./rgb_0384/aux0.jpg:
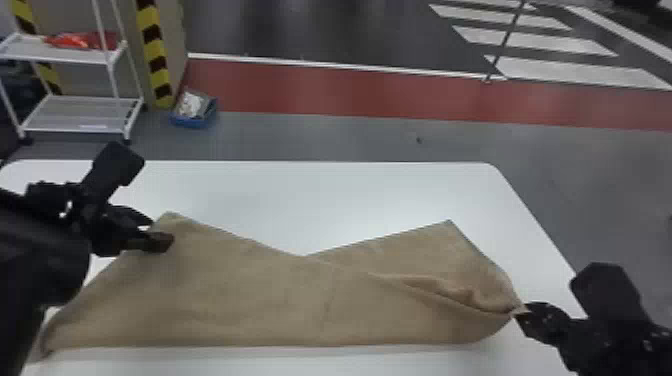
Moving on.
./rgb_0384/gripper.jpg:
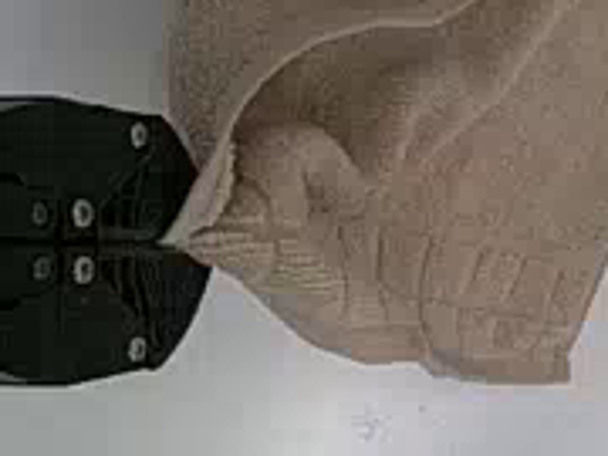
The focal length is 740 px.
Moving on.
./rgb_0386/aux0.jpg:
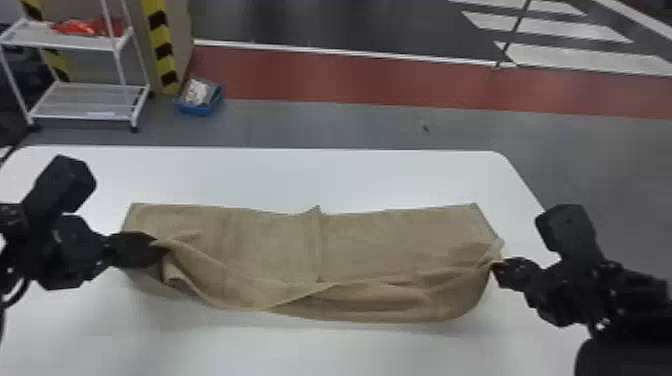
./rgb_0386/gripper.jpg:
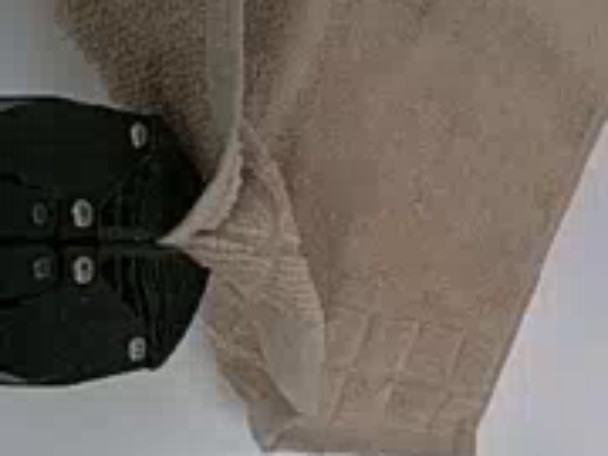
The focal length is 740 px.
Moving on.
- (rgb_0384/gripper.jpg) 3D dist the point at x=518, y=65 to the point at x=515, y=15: 0.8 inches
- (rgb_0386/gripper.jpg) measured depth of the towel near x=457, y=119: 12.2 inches
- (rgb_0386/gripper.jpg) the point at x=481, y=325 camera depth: 13.8 inches
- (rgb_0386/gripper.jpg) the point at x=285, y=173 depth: 11.4 inches
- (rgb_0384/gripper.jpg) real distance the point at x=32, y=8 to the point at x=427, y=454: 10.8 inches
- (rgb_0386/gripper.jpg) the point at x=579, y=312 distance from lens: 15.1 inches
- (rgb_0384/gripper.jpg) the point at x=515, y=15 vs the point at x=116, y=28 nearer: the point at x=116, y=28
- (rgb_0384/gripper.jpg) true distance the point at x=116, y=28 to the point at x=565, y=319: 10.0 inches
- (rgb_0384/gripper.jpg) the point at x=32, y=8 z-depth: 9.6 inches
